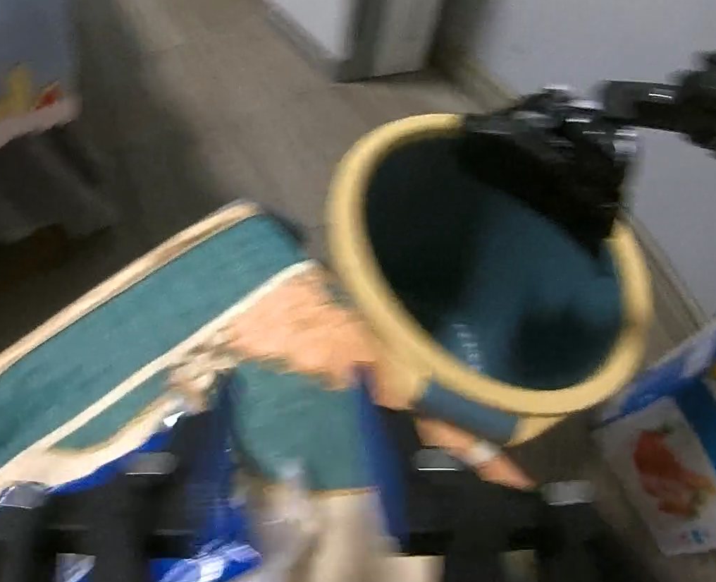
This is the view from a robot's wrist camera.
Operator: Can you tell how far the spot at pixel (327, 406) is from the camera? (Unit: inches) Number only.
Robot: 9.4
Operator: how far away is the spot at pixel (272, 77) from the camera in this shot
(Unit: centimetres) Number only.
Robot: 76.8
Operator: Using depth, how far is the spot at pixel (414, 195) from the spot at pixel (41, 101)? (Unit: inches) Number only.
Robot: 12.9
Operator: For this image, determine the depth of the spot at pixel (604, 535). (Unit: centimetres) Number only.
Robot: 5.9
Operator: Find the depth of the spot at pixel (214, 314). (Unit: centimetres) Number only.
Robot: 25.1
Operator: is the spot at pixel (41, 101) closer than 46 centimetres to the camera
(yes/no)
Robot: Yes.
